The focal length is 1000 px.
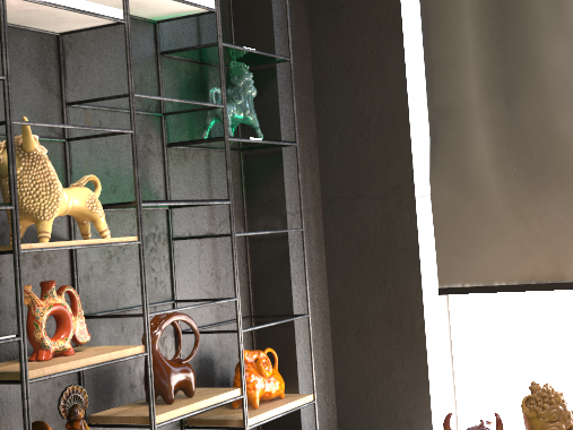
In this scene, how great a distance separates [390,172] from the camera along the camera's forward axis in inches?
162

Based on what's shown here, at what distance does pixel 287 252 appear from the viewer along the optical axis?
13.2 ft

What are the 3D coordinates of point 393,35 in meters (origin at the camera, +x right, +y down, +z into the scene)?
(0.44, -0.74, 4.09)

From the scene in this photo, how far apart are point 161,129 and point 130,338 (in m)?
0.76

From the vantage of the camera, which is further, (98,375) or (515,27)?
(515,27)

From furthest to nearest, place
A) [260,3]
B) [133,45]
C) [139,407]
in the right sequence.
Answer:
[260,3] > [133,45] > [139,407]

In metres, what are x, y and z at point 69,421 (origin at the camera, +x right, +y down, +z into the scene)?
(-0.62, 0.59, 2.97)

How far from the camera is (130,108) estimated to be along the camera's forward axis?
310 cm

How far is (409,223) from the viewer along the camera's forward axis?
4074 mm

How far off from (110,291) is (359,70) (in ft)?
4.80

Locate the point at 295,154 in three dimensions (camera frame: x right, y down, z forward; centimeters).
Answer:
(4, -25, 412)

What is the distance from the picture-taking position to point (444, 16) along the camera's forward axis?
13.1 feet

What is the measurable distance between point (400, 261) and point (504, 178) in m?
0.56

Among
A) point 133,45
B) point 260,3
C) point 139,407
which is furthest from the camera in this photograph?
point 260,3

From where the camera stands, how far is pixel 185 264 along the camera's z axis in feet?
12.3

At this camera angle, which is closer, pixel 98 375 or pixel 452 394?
pixel 98 375

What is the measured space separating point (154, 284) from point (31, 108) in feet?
2.59

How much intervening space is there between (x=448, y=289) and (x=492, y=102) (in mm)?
770

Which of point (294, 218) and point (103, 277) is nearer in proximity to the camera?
point (103, 277)

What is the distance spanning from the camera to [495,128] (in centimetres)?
389

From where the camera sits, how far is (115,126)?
3.45 meters

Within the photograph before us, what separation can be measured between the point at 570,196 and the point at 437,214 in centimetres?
56

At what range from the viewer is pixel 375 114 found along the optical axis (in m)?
4.14
